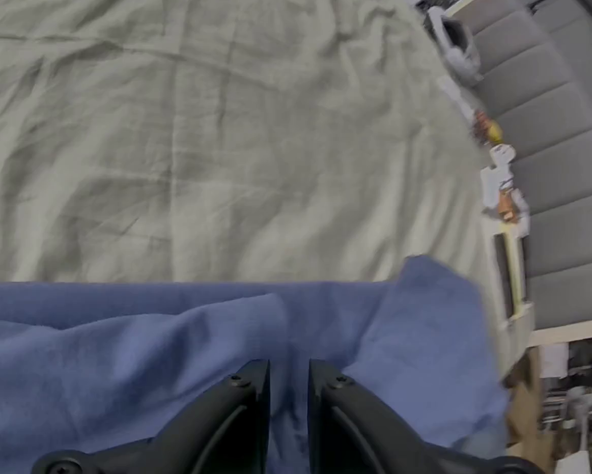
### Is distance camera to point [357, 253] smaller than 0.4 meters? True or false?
true

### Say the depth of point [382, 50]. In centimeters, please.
36.6

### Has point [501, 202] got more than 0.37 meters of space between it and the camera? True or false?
true

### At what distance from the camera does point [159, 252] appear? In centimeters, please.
12.4

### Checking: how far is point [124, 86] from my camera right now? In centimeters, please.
12.8

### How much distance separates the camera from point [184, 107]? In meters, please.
0.149

